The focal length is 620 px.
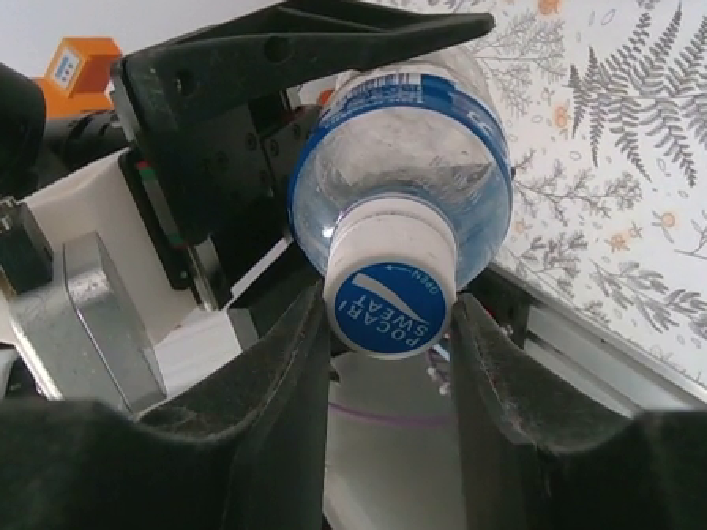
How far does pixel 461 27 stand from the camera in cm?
20.7

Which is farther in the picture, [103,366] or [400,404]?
[400,404]

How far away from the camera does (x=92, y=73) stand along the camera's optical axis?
2.160 feet

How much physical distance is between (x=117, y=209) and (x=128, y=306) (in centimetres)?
4.2

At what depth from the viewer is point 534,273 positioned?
47.6 cm

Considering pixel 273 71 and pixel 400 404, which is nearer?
pixel 273 71

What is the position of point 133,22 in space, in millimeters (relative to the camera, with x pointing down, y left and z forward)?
(-257, 233, 658)

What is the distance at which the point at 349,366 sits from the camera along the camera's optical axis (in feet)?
2.684

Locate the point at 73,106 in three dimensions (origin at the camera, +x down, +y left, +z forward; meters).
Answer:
(-0.167, 0.293, 0.661)

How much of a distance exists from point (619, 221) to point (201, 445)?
391mm

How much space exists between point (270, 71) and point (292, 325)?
0.106 meters

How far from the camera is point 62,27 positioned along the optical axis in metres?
0.630

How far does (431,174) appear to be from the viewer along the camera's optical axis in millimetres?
155

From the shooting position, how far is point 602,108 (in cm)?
38.4

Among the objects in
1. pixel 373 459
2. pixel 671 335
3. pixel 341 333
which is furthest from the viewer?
pixel 373 459

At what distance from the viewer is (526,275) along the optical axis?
484mm

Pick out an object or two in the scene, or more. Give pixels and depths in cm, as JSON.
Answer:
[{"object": "cap", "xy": [390, 291], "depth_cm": 13.1}]

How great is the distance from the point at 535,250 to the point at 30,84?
35.2 cm
